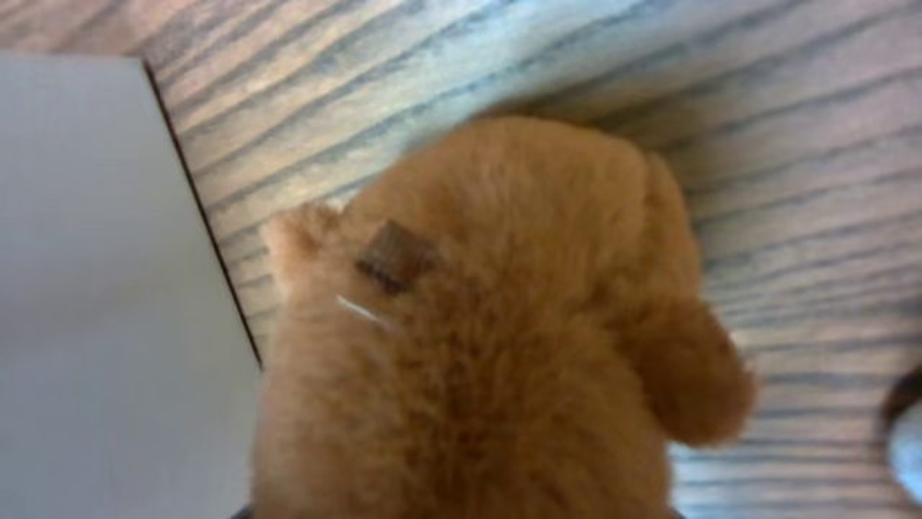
Work out how far the brown plush is from the camera's viewpoint. Give it in cm. Number only.
5.9

How much should the claw move across and up or down to aim at the brown plush in cm?
right 0.4 and up 3.0

